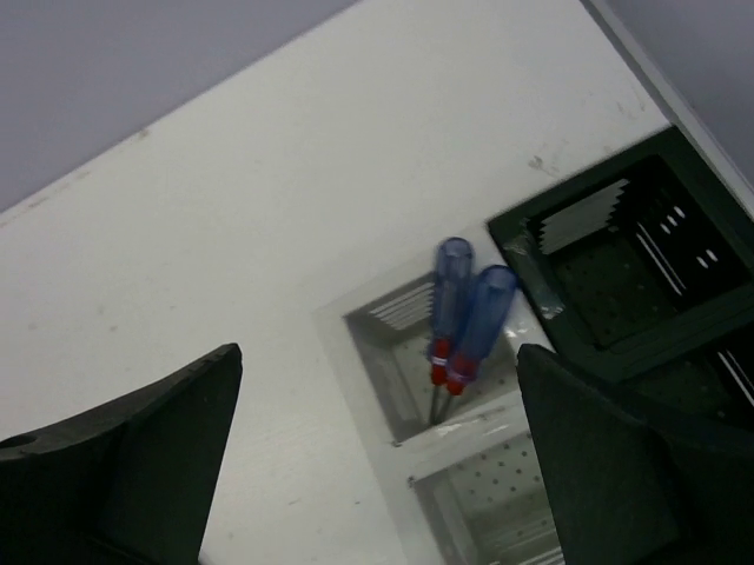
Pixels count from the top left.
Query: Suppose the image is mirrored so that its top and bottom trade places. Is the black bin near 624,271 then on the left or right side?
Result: right
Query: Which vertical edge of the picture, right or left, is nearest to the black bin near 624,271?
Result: right
